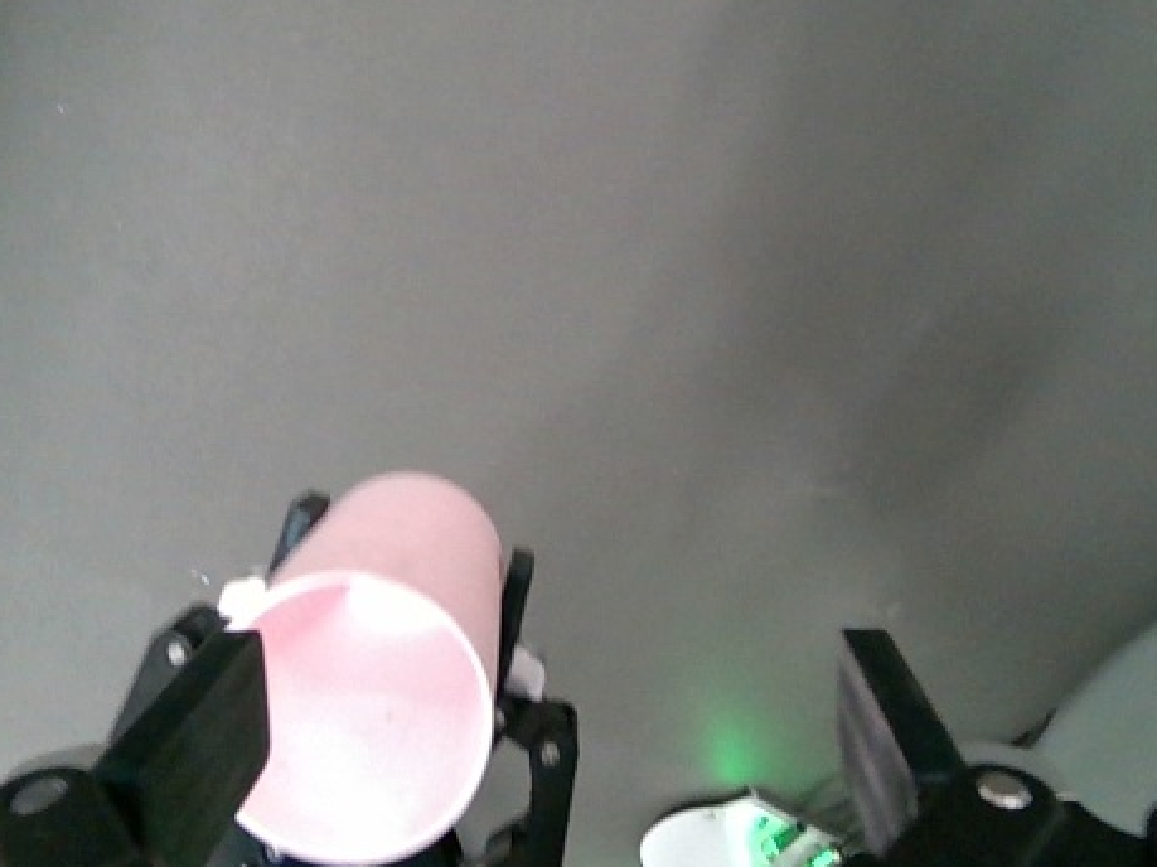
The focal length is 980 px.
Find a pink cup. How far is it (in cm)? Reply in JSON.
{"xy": [376, 621], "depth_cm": 28.6}
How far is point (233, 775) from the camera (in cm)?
13.7
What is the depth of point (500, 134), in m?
0.63
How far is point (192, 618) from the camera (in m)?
0.32
